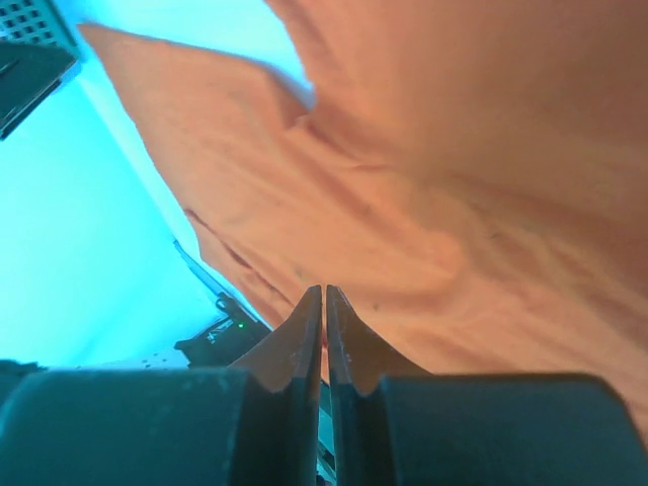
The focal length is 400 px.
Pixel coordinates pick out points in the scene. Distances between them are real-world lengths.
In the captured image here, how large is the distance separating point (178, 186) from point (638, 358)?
1.546 ft

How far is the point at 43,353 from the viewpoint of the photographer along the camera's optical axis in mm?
794

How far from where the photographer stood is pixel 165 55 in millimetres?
280

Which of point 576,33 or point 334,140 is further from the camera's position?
point 334,140

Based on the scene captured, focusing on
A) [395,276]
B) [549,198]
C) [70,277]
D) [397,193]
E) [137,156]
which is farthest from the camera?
[70,277]

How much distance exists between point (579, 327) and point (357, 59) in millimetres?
125

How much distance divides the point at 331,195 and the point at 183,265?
0.827 metres

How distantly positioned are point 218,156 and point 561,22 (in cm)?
26.5

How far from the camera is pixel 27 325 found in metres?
0.755

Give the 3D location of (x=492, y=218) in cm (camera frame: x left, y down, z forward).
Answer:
(-6.1, -0.6, 13.9)

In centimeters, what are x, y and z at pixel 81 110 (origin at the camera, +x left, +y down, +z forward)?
(40.6, -21.1, 66.4)

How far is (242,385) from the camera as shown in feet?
0.124

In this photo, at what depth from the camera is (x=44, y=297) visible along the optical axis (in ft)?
2.488

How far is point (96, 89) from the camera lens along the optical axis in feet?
1.809

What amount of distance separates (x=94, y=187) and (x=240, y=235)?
0.491m

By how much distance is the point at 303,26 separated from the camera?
156mm

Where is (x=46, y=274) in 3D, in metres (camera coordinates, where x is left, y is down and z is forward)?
(0.527, 0.076, 0.746)

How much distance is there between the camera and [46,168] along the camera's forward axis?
67.6cm

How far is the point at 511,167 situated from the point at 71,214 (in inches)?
31.90

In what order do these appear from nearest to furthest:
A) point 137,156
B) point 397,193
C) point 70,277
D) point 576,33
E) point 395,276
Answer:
point 576,33 → point 397,193 → point 395,276 → point 137,156 → point 70,277

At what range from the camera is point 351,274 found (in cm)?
25.4

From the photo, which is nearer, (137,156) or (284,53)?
(284,53)

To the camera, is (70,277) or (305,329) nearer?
(305,329)
